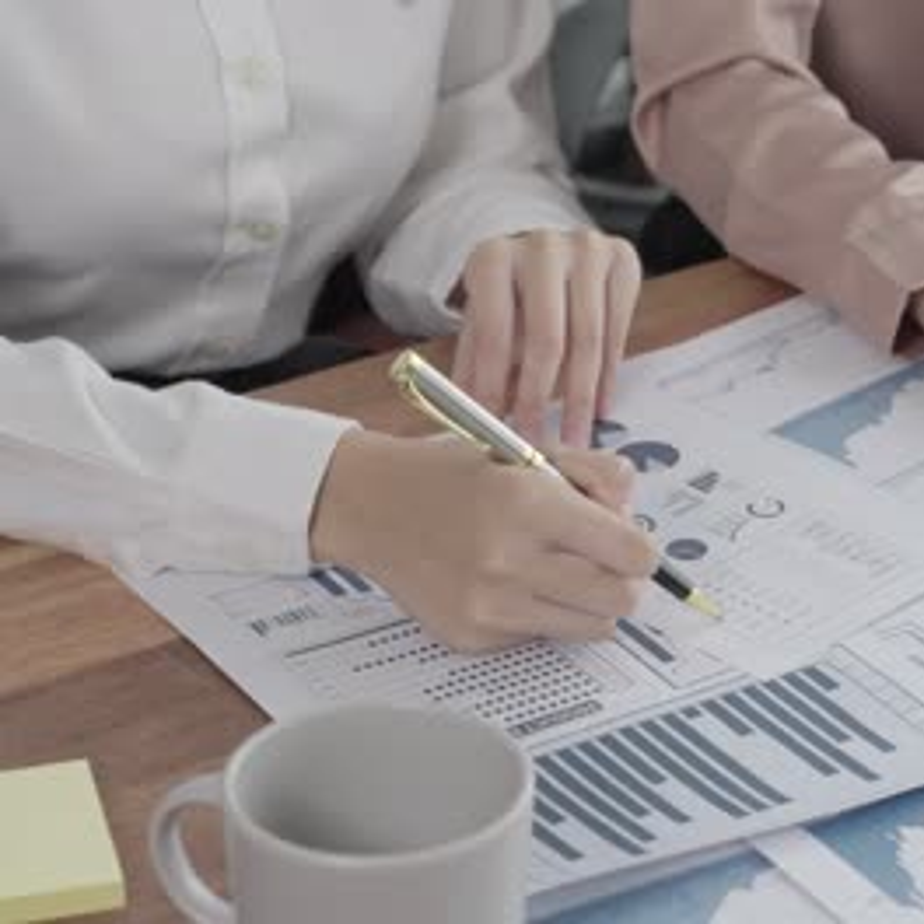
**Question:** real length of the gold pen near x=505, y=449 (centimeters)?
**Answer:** 13.0 cm

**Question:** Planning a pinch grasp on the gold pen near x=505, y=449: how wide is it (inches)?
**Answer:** 0.4 in

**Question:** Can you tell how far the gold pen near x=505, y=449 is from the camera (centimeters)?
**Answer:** 135.3 cm

